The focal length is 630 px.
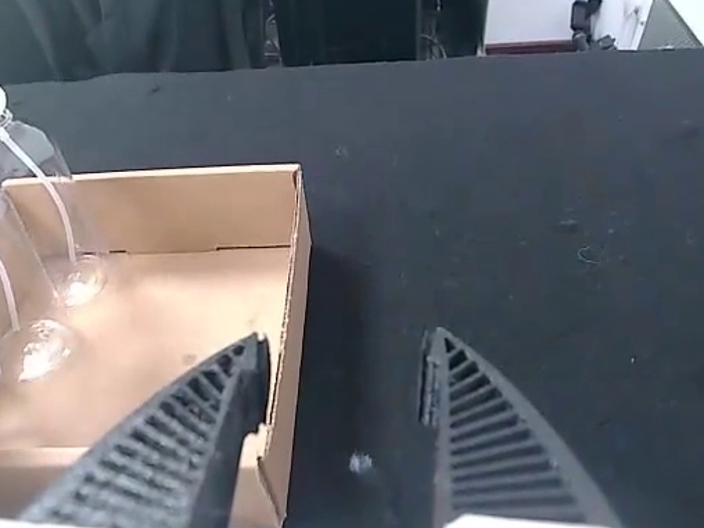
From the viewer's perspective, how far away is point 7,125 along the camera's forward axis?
24.3 centimetres

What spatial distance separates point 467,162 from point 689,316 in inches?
5.13

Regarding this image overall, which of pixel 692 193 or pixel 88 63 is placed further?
pixel 88 63

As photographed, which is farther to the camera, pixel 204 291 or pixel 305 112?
pixel 305 112

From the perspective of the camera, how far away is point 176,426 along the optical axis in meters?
0.101

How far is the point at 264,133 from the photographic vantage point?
37.7cm

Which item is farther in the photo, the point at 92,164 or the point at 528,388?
the point at 92,164

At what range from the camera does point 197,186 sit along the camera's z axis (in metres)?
0.283

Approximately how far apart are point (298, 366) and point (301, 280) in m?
0.038

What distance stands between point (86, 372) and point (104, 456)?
0.640 ft

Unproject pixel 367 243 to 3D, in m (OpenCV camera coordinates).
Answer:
(0.008, -0.010, 0.309)

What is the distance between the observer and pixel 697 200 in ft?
1.016

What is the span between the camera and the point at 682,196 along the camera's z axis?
312 mm

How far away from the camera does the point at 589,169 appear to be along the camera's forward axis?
330 mm

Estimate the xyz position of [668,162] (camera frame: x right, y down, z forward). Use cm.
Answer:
(15.9, -5.1, 32.8)

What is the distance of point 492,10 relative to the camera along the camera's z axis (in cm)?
158.9

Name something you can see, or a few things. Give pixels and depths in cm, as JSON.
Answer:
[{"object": "open cardboard box", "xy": [294, 264], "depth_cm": 25.4}]

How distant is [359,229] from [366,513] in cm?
13.9
